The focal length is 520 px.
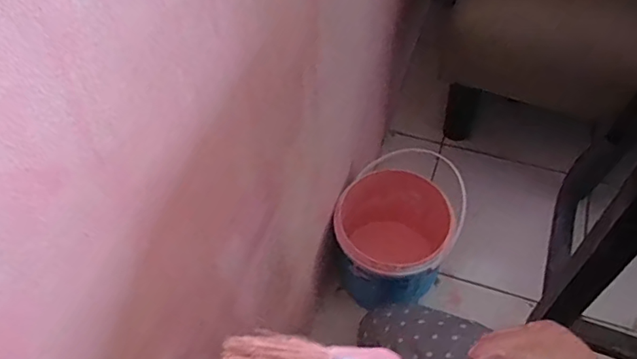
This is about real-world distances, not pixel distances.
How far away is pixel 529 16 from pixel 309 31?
52.0 cm

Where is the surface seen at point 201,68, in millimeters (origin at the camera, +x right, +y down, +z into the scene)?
(-73, -69, 326)

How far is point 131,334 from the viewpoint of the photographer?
323mm

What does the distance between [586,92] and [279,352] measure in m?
0.886

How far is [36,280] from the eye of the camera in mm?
236

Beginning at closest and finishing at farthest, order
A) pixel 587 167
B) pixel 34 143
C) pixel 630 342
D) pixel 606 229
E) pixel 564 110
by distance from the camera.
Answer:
pixel 34 143, pixel 606 229, pixel 630 342, pixel 587 167, pixel 564 110

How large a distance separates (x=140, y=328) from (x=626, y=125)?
76.4cm

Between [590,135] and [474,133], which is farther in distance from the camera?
[474,133]

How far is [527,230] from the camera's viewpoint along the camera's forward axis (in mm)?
1071

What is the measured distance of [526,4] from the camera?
856 mm

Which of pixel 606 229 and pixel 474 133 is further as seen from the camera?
pixel 474 133

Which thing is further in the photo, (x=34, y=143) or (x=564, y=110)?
(x=564, y=110)

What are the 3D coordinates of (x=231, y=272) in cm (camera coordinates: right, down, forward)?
(-7.8, 8.4, 47.2)

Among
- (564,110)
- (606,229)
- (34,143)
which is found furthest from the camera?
(564,110)

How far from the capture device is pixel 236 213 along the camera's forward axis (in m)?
0.443

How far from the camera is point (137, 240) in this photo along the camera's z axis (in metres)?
0.307

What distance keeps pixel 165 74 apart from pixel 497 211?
93.3cm

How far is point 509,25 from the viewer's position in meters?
0.882

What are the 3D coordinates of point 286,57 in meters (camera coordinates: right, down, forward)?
(-0.029, -0.111, 0.473)

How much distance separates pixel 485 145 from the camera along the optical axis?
1.104 meters

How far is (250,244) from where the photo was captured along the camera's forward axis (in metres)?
0.490

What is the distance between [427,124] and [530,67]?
281mm

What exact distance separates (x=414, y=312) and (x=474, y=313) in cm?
22.5
